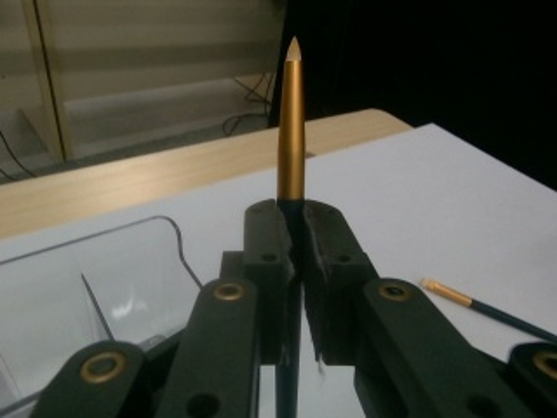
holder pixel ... (60, 288)
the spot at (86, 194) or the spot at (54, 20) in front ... spot at (86, 194)
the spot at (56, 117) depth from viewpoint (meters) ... 1.33
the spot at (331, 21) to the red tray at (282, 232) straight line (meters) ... No red tray in this image.
